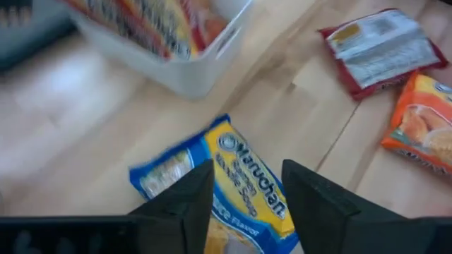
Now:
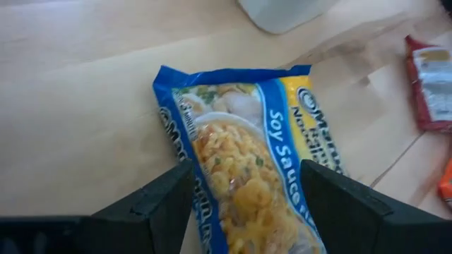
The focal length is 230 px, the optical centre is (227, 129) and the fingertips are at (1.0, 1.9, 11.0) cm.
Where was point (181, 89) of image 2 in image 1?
[144, 177]
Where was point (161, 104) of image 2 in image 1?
[137, 191]
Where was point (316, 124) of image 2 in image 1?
[236, 156]
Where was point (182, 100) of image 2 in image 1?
[145, 184]
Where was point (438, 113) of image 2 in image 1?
[363, 80]
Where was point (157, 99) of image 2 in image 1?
[136, 189]
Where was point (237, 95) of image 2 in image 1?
[176, 166]
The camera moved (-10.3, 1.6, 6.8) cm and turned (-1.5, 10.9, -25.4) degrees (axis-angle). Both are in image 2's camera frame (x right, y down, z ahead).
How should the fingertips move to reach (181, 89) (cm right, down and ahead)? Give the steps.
In image 1: (144, 177)
Lens distortion: small
Without the rotation = (144, 177) rotated by (1.5, -10.9, 25.4) degrees = (79, 121)
Disparity in x = 79 − 181 = -102 px
Pixels from centre = 79 − 227 = -148 px
Depth = (focal length × move right − pixels from centre × move ahead) ÷ disparity = (230 × (-10.3) − (-148) × 6.8) ÷ (-102) = (-2369 − (-1006.4)) ÷ (-102) = -1362.6 ÷ (-102) = 13.4 cm
Right of the camera = (x − centre x) × depth ÷ focal length = (181 − 227) × 13.4 ÷ 230 = -2.7 cm
Down from the camera = (y − centre y) × depth ÷ focal length = (89 − 129) × 13.4 ÷ 230 = -2.3 cm
From the fingertips = (right, down, depth) − fingertips = (-2.7, -2.3, 13.4) − (1.0, 1.9, 11.0) = (-3.7, -4.2, 2.4) cm
Between the fingers? no
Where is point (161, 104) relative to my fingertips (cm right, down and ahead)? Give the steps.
In image 1: (137, 191)
Lens distortion: small
Without the rotation = (137, 191) rotated by (1.5, -10.9, 25.4) degrees = (64, 132)
Disparity in x = 64 − 161 = -97 px
Pixels from centre = 64 − 227 = -163 px
Depth = (focal length × move right − pixels from centre × move ahead) ÷ disparity = (230 × (-10.3) − (-163) × 6.8) ÷ (-97) = (-2369 − (-1108.4)) ÷ (-97) = -1260.6 ÷ (-97) = 13.0 cm
Right of the camera = (x − centre x) × depth ÷ focal length = (161 − 227) × 13.0 ÷ 230 = -3.7 cm
Down from the camera = (y − centre y) × depth ÷ focal length = (104 − 129) × 13.0 ÷ 230 = -1.4 cm
From the fingertips = (right, down, depth) − fingertips = (-3.7, -1.4, 13.0) − (1.0, 1.9, 11.0) = (-4.7, -3.3, 2.0) cm
Between the fingers? no
